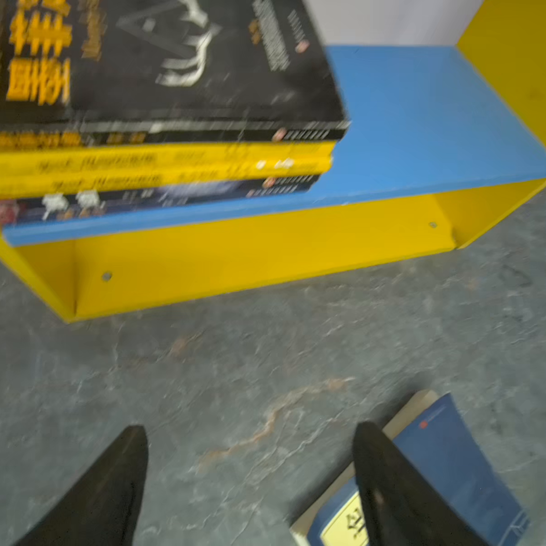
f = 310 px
What's the approach distance from the fingertips to the navy book at <464, 472>? Round it.
4in.
Relative to the TCP, is the navy book at <464, 472> off to the right? Write 1 for yes and 0 for no.
1
From the gripper's perspective, how far above or below its aim is the navy book at <464, 472>? Round it.
8in down.
